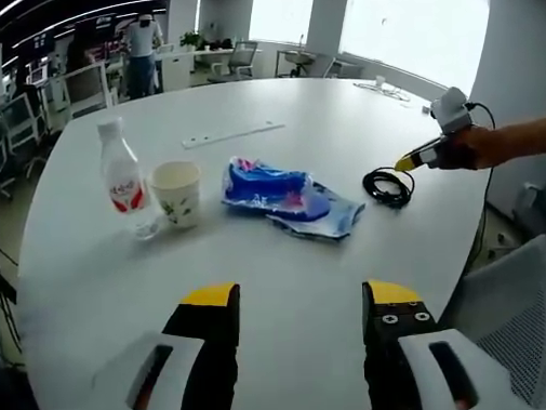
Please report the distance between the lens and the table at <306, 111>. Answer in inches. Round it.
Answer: 29 in
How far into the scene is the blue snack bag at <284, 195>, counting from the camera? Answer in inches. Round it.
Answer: 14 in
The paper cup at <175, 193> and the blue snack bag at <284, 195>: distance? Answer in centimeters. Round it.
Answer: 16 cm
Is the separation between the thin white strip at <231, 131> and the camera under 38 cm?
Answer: No
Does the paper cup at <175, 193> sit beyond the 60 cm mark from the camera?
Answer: No
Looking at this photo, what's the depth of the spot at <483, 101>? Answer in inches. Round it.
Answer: 50 in
